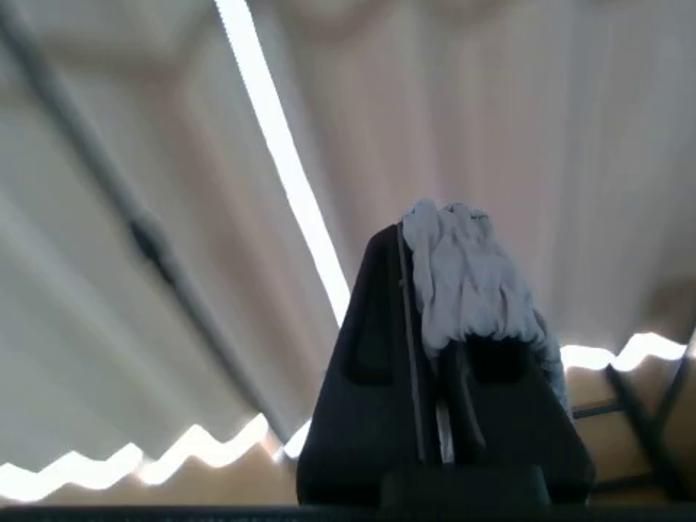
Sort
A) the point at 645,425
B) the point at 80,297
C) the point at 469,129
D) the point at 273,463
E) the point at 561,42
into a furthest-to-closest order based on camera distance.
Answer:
the point at 273,463 > the point at 645,425 > the point at 80,297 > the point at 469,129 > the point at 561,42

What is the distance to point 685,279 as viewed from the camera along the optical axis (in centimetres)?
99.0

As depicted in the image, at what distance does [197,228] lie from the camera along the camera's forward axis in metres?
0.789

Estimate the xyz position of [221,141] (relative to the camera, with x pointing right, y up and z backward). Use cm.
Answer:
(-18.5, 17.7, -71.4)

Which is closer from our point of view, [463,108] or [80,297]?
[463,108]

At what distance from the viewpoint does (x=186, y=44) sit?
0.605 metres

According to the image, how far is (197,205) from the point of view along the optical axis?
771 millimetres

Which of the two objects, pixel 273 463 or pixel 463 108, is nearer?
pixel 463 108

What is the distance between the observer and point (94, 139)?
63.5 cm

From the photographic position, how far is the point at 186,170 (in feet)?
2.400

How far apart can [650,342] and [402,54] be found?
987 mm

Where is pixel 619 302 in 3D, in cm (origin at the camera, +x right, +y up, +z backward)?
(60.8, -9.2, -101.6)

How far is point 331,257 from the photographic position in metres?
0.829

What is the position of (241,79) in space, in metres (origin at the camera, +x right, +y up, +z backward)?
(-0.133, 0.231, -0.611)

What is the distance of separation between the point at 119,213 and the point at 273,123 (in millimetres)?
233

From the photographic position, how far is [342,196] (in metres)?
0.759

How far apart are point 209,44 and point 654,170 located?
733 mm

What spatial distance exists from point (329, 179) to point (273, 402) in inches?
24.69

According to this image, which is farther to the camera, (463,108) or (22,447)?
(22,447)

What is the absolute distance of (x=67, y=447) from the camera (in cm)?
125.7

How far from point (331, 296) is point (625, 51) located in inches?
24.23

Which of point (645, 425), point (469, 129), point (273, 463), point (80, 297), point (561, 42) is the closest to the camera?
point (561, 42)

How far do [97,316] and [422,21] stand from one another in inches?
28.63
